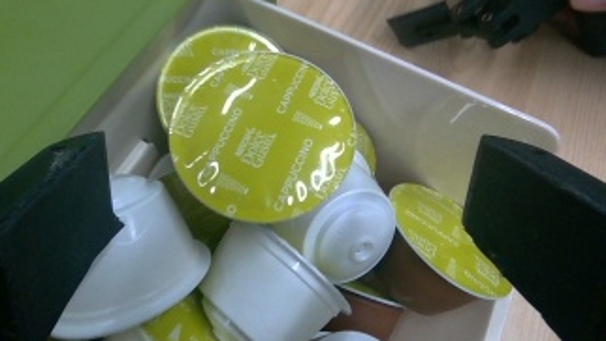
Q1. Would someone who claims the yellow-green capsule lid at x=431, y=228 lies right of the image centre be mistaken?
A1. no

Q2. Measuring sideways from the yellow-green capsule lid, which edge of the frame, left or right, could a ruler reach in the shortest distance?
A2. right

Q3. If this photo were rotated 180 degrees, which would then sit nearer the top edge, the yellow-green capsule lid or the yellow-green foil-topped coffee capsule at x=262, y=125?
A3. the yellow-green capsule lid

